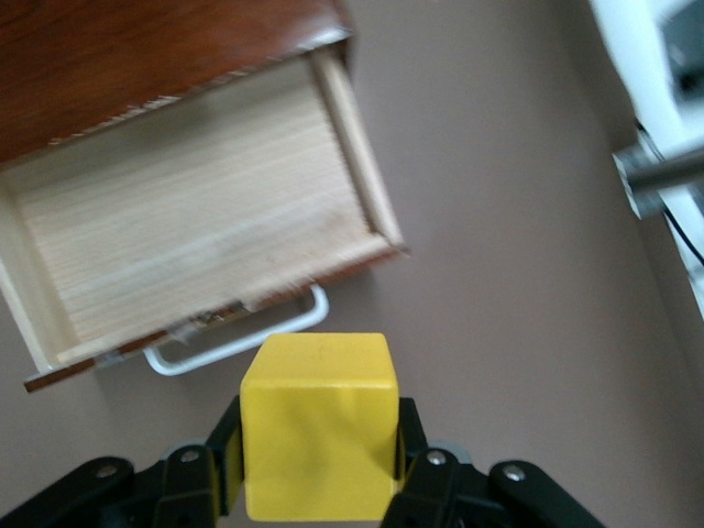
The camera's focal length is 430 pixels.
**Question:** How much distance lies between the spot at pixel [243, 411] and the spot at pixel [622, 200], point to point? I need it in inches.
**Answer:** 22.6 in

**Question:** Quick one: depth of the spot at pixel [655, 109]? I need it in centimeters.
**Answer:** 49.1 cm

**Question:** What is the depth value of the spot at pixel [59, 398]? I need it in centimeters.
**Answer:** 50.3 cm

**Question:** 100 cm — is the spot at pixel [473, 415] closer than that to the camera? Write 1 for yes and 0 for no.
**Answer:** 1

